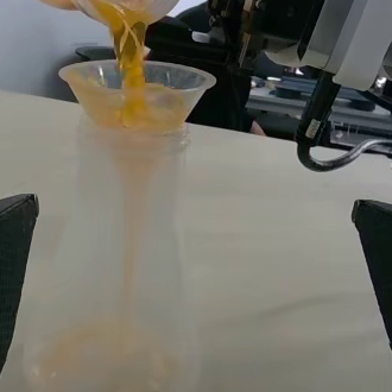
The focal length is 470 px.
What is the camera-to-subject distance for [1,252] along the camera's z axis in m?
0.079

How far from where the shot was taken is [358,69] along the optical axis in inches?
7.80

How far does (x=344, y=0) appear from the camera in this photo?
188mm

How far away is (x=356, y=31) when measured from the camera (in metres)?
0.191

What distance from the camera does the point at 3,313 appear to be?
0.078 meters

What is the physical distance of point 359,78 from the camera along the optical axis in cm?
20.1

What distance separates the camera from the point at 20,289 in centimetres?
9.2
